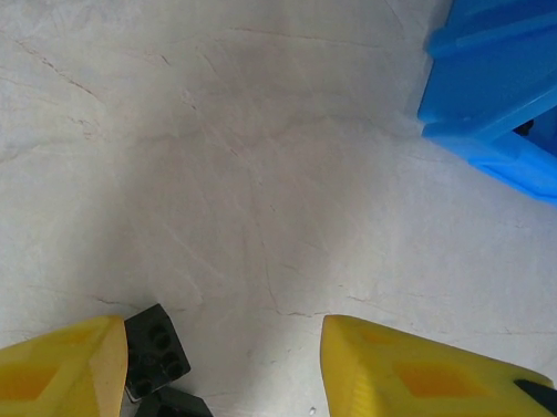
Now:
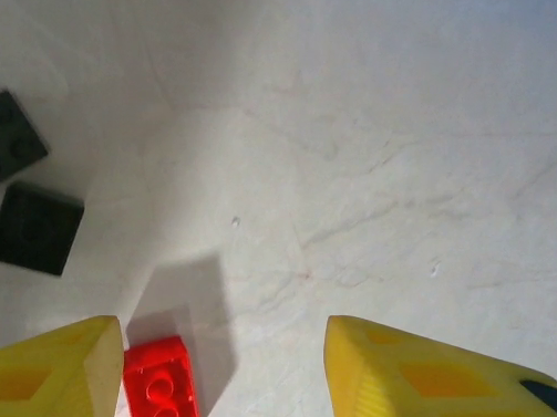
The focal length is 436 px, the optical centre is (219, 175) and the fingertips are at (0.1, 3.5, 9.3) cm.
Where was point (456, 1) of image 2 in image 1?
[493, 227]
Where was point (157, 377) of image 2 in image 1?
out of view
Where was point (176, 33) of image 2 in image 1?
[289, 254]
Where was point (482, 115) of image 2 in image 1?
[505, 316]
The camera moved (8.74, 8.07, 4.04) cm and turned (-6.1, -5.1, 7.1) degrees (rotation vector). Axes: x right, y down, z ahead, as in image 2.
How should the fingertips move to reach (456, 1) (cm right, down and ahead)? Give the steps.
Same point in image 1: (493, 227)
Lens distortion: small
Corrected for the turn = (493, 227) rotated by (6.1, 5.1, -7.1) degrees = (551, 143)
Parallax in y = 143 - 1 = 142 px
Pixels from centre = 143 - 175 = -32 px
Depth = (focal length * move down - pixels from centre * move ahead) / parallax = (436 * 8.07 - (-32) * 4.04) / 142 = (3518.52 - (-129.28)) / 142 = 3647.8 / 142 = 25.7 cm
Right of the camera ≈ 14.2 cm
Down from the camera ≈ -10.4 cm
From the fingertips = (right, down, depth) - fingertips = (14.2, -10.4, 25.7) - (0.1, 3.5, 9.3) = (14.1, -13.9, 16.4) cm
Would the fingertips close on that exact spot? no
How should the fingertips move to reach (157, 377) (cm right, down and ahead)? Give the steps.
Same point in image 1: out of view, so can't triangulate
Estimated depth ≈ 20.5 cm
Right of the camera = (x - centre x) * depth / focal length = (157 - 219) * 20.5 / 436 = -2.9 cm
Down from the camera = (y - centre y) * depth / focal length = (377 - 175) * 20.5 / 436 = 9.5 cm
From the fingertips = (right, down, depth) - fingertips = (-2.9, 9.5, 20.5) - (0.1, 3.5, 9.3) = (-3.0, 6.0, 11.2) cm
Would the fingertips close on that exact spot? no
